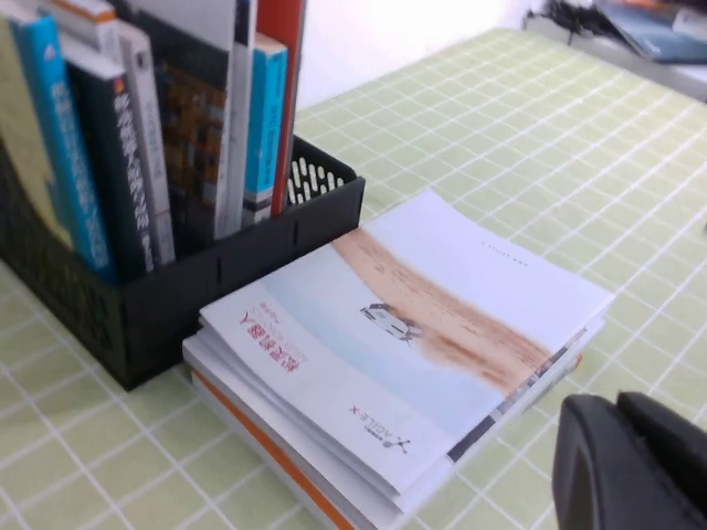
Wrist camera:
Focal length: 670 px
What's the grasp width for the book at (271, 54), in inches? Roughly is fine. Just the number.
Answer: 1
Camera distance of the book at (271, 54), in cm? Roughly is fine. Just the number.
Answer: 43
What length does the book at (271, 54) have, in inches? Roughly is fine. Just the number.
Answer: 5
